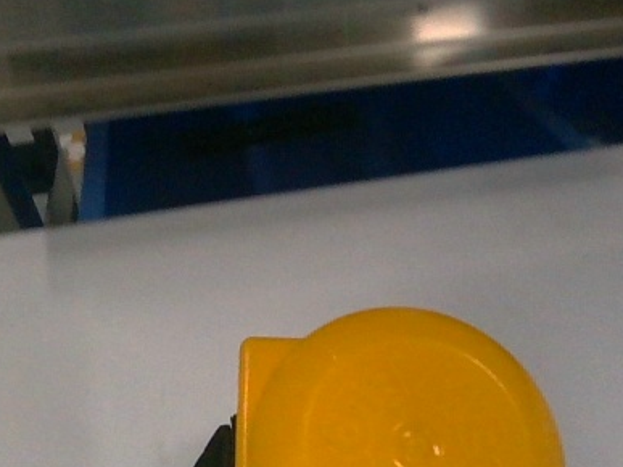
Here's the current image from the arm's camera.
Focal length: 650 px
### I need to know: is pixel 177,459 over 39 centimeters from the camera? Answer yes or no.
no

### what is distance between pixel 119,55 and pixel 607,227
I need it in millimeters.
261 millimeters

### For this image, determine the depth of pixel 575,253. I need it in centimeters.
34.4 centimeters

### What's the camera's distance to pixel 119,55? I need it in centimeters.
27.8 centimeters

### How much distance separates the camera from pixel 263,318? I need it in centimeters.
30.7 centimeters

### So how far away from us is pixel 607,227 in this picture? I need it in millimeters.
358 millimeters

